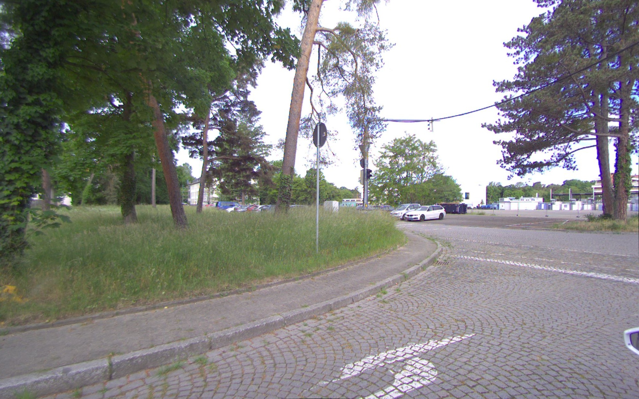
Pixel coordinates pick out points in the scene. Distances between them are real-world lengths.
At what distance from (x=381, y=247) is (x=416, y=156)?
126ft

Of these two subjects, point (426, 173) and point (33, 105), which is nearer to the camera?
point (33, 105)

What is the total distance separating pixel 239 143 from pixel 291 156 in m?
16.6

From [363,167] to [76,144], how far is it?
14642 mm

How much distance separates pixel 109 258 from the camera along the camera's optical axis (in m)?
5.44

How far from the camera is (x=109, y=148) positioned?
13.7 meters

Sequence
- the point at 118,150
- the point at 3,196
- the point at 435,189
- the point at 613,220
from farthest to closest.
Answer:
the point at 435,189
the point at 613,220
the point at 118,150
the point at 3,196

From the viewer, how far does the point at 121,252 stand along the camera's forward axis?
5.58 metres

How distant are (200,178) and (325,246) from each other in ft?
73.3

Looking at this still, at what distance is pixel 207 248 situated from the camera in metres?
6.08

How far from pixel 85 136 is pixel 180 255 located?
13347 millimetres

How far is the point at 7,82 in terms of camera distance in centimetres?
468

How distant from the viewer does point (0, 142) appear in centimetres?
481

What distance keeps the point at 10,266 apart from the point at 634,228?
26289mm

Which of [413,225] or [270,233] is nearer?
[270,233]

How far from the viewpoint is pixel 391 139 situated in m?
45.3

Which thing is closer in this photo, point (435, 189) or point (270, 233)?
point (270, 233)

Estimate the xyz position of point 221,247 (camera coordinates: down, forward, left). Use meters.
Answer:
(0.90, 6.68, 2.04)

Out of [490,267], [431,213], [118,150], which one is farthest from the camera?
[431,213]

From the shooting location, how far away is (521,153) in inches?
1106

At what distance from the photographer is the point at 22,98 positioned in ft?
16.0

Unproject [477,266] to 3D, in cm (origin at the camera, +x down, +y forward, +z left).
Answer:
(153, 803, -382)

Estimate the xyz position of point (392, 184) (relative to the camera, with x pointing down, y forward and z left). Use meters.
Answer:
(-2.03, 39.73, -8.59)
